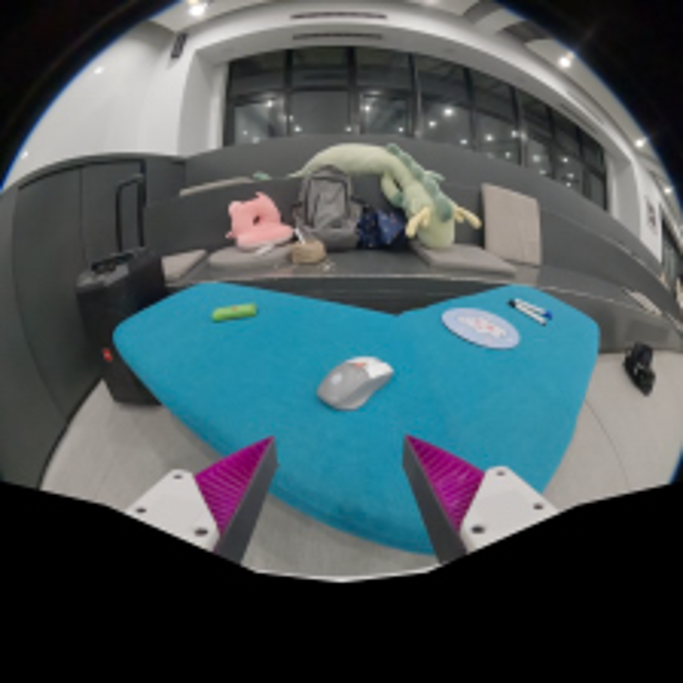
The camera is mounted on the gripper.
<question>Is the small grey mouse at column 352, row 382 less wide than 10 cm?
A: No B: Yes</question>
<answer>B</answer>
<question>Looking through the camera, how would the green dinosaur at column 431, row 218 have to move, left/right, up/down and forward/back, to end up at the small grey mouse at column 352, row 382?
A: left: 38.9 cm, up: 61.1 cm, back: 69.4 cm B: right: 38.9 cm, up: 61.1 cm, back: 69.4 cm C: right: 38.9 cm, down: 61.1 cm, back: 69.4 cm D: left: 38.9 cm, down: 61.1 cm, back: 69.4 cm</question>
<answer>D</answer>
